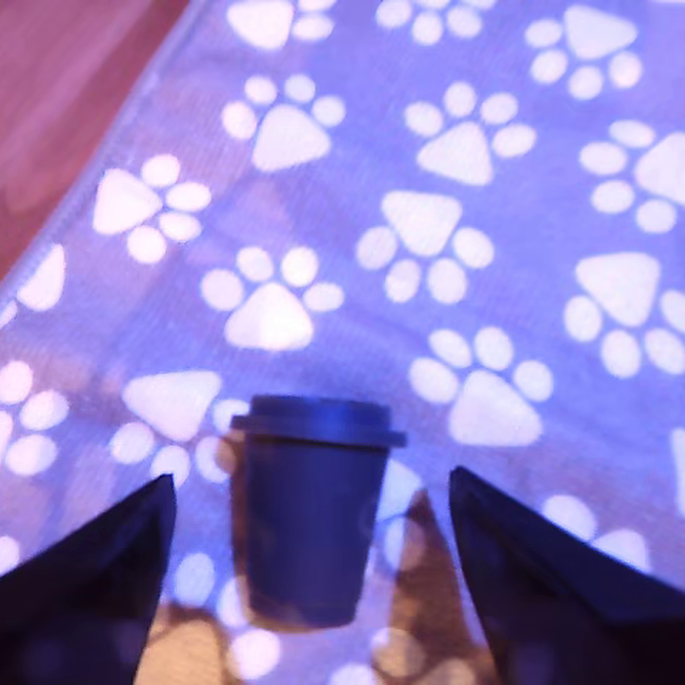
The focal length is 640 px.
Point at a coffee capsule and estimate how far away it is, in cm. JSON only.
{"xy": [314, 503], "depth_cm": 11.9}
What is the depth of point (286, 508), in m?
0.12
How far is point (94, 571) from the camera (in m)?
0.09
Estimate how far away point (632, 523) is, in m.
0.14
